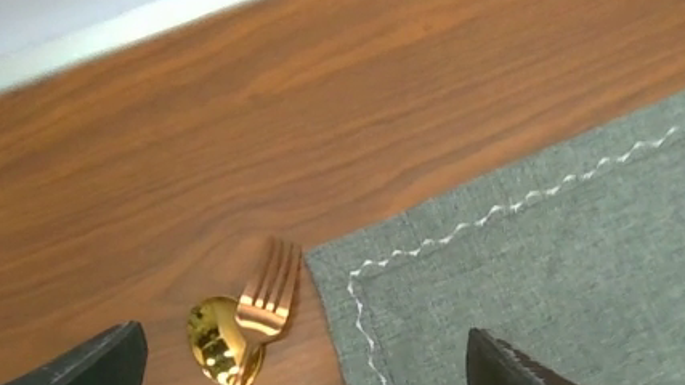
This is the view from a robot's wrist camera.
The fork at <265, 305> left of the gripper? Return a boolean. True
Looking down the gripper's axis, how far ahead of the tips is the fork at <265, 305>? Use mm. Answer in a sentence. Only counting the approach direction, the fork at <265, 305> is forward of the fingertip plane by 120 millimetres.
